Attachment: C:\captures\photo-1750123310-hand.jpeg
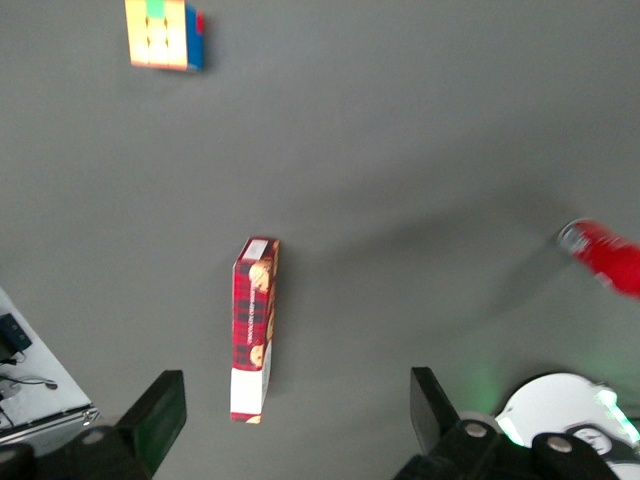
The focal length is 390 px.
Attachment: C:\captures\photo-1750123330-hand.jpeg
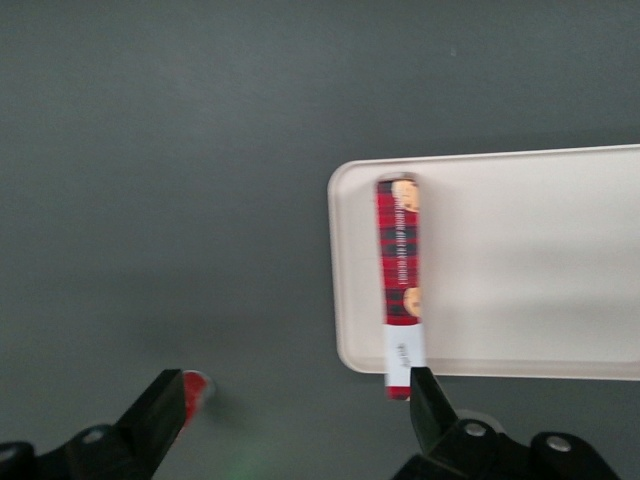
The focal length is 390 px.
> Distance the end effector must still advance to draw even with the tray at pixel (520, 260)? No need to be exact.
27 cm
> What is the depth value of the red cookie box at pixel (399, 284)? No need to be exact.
39 cm
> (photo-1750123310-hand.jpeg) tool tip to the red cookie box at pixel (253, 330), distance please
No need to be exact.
31 cm
